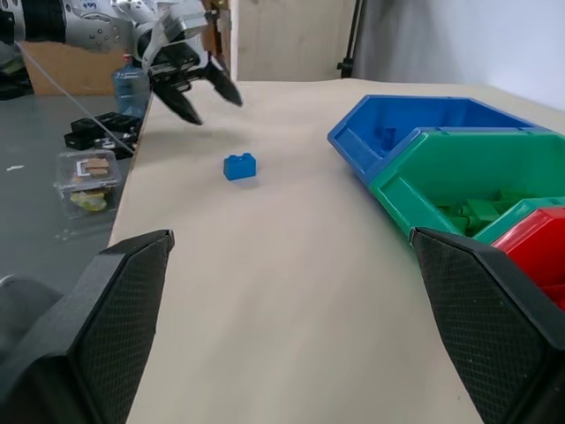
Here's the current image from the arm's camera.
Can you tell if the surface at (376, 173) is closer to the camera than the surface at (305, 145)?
yes

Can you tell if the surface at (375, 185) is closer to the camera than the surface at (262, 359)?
no

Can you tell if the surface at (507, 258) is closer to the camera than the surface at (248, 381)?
yes

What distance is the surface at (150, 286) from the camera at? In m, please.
0.083

